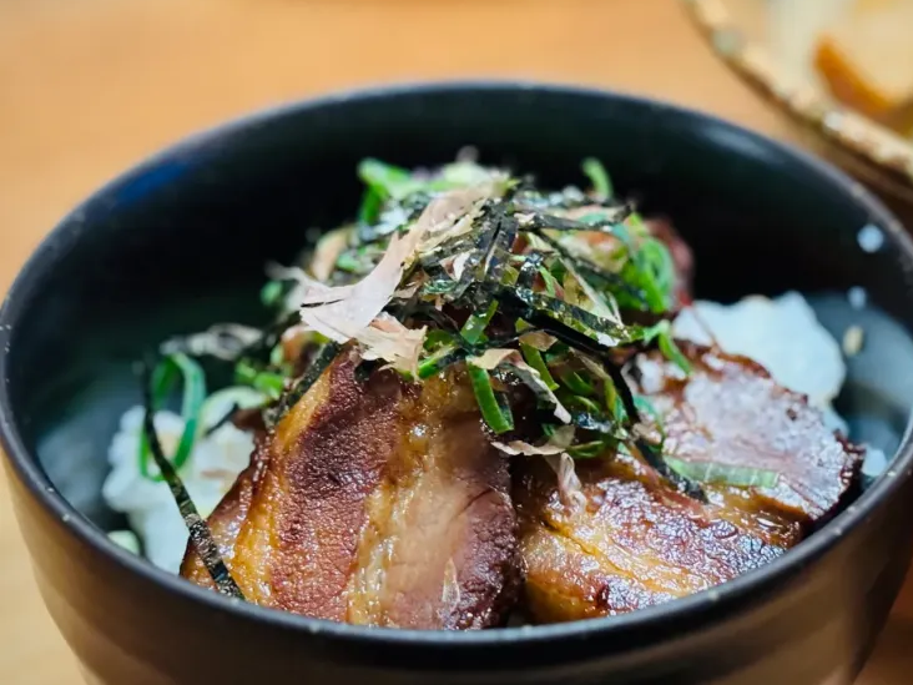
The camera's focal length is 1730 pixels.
breadth of the chopped green onion at (187, 409) = 0.007 m.
distance camera to the green herb garnish at (487, 302) = 0.194 m.
the green herb garnish at (487, 302) measured length = 0.045 m.
nearer to lens (the chopped green onion at (187, 409) / the glazed pork slice at (670, 523)) = The glazed pork slice.
